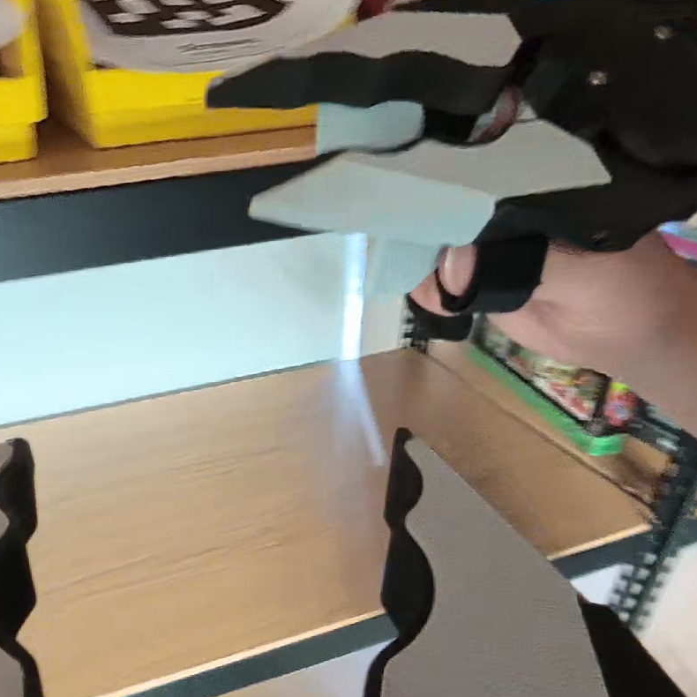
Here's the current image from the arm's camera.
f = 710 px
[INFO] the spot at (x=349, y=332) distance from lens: 1.415 meters
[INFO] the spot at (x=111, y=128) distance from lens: 0.517 meters
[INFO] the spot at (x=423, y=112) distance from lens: 0.262 meters
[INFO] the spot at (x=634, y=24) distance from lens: 0.275 meters
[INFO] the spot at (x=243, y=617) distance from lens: 0.786 meters
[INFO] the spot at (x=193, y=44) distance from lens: 0.560 meters
